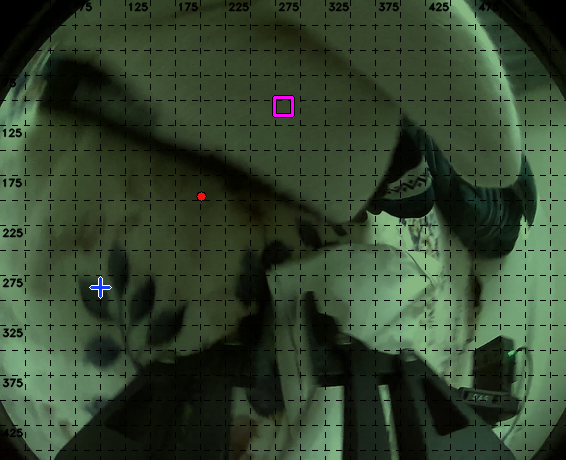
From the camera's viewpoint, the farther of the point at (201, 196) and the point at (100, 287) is the point at (201, 196).
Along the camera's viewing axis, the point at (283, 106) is 6.2 centimetres out.
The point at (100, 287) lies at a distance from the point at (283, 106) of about 11.6 centimetres.
